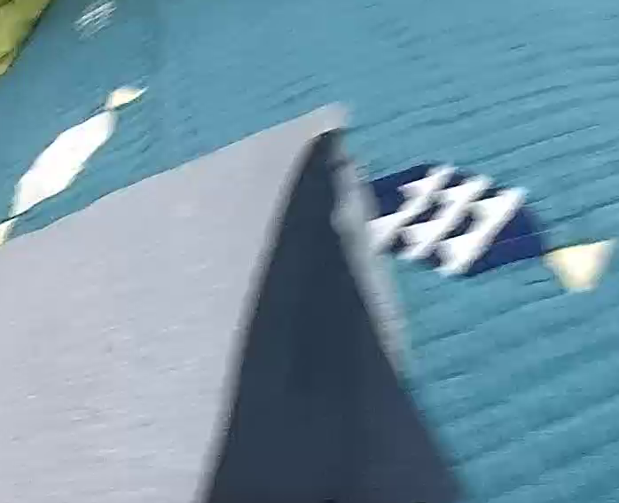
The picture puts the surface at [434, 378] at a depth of 214mm.
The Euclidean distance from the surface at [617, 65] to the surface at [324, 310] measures 266mm.
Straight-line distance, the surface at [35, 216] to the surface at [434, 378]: 306mm.
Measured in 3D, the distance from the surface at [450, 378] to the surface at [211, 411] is 101mm.
